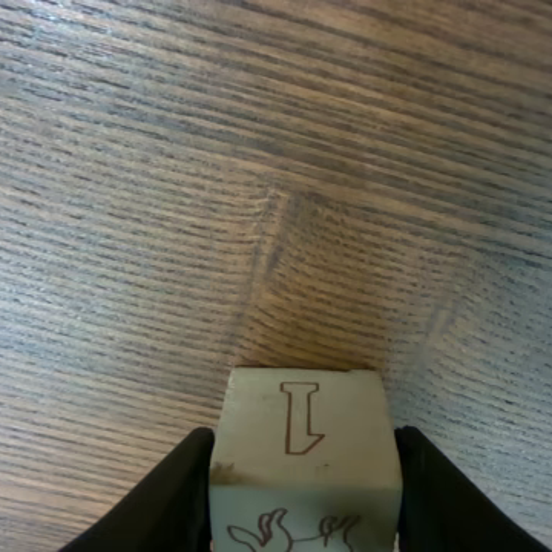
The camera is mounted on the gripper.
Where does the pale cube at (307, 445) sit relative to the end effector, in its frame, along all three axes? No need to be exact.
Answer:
right: 0.00 m, up: 0.01 m, back: 0.01 m
